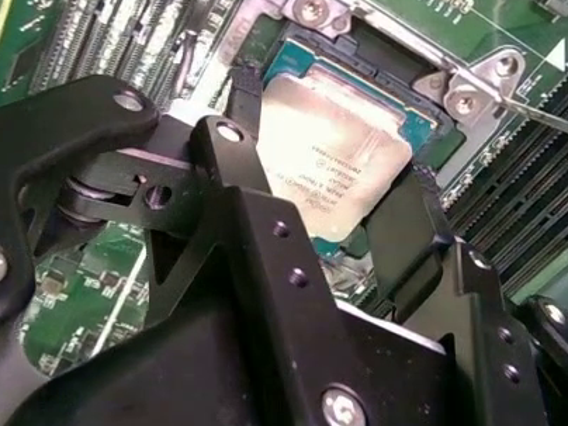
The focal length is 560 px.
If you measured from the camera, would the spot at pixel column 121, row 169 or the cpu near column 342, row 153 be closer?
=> Going with the spot at pixel column 121, row 169.
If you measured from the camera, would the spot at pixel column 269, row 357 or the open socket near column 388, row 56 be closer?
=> Going with the spot at pixel column 269, row 357.
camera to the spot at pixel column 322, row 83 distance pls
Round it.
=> Somewhere near 0.14 m.
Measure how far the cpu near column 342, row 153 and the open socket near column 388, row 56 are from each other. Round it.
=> Roughly 0.03 m.
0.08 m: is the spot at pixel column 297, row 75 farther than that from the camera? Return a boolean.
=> True
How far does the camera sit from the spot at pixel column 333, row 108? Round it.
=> 0.14 m, roughly.
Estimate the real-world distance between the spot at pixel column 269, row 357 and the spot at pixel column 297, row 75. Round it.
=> roughly 0.09 m
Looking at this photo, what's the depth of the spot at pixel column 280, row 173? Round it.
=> It's roughly 0.15 m from the lens.
